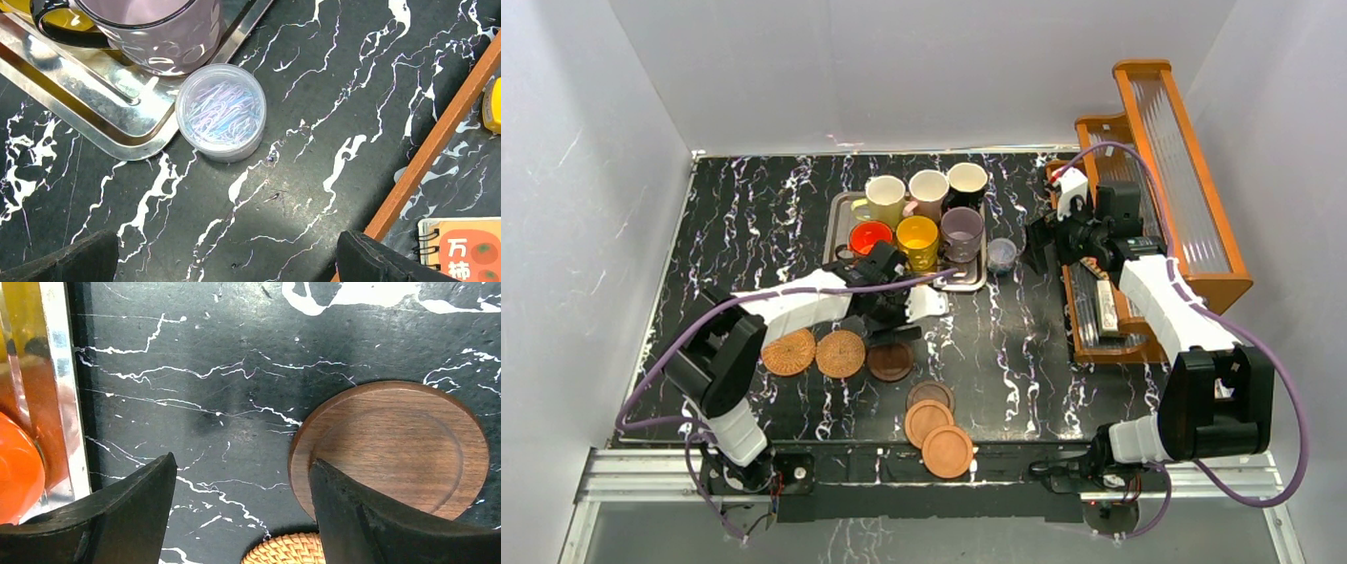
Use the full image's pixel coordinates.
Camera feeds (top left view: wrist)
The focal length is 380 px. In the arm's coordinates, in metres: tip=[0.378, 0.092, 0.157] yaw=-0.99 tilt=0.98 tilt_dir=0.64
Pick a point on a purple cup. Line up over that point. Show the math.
Purple cup: pixel (146, 0)
Spot straight below the gripper: (245, 234)
Gap right in the picture: about -0.076 m
Gap up in the picture: about 0.181 m
Picture right, in the arm's axes = (cos(yaw), sin(yaw)) = (cos(-0.99), sin(-0.99)) = (0.549, -0.836)
Picture up, in the arm's axes = (-sin(yaw), cos(yaw)) = (0.836, 0.549)
Move = gap right * picture right + gap up * picture up = -0.076 * (0.549, -0.836) + 0.181 * (0.836, 0.549) = (0.110, 0.163) m
New position = tip + move = (0.378, 0.092) + (0.110, 0.163) = (0.488, 0.255) m
Distance to move = sqrt(0.110^2 + 0.163^2) = 0.197 m
Lined up already (within 0.02 m)? 0.197 >= 0.02, so no
